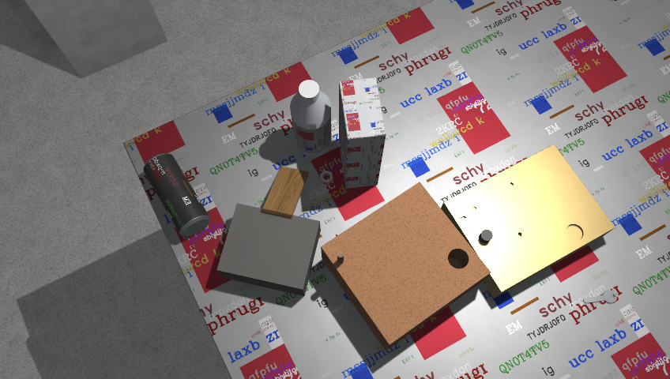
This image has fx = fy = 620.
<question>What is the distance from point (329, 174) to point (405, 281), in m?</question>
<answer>0.231 m</answer>
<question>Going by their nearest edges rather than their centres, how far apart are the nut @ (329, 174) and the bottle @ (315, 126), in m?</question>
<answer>0.032 m</answer>
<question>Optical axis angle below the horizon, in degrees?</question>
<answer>69 degrees</answer>
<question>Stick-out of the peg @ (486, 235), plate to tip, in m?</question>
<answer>0.015 m</answer>
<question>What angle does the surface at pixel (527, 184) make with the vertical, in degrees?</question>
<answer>90 degrees</answer>
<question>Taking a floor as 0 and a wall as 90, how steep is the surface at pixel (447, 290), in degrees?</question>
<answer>0 degrees</answer>
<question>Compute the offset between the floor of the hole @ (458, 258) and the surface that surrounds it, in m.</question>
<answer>0.057 m</answer>
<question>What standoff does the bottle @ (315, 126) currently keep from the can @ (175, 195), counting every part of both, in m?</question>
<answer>0.183 m</answer>
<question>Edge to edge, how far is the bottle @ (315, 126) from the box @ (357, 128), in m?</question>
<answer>0.012 m</answer>
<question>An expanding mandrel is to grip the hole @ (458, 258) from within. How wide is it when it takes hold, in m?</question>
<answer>0.030 m</answer>
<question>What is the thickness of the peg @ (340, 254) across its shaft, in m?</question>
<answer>0.009 m</answer>
